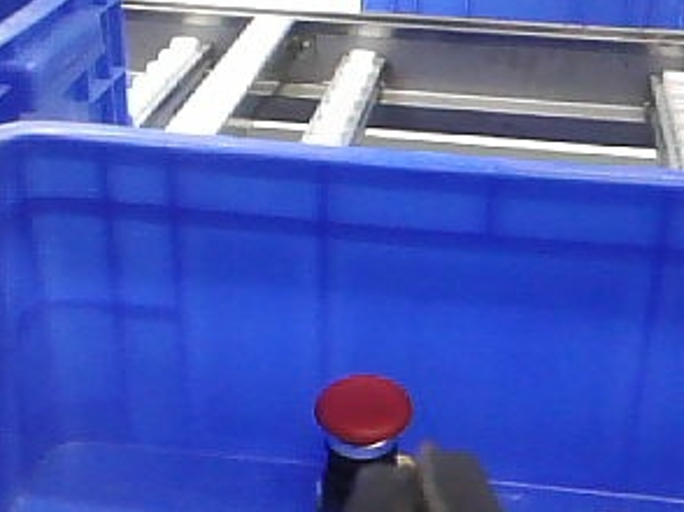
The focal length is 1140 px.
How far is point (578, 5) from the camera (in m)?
1.290
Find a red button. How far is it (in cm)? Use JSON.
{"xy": [366, 408], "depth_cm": 44.1}
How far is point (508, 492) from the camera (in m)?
0.508
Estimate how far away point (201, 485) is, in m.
0.509
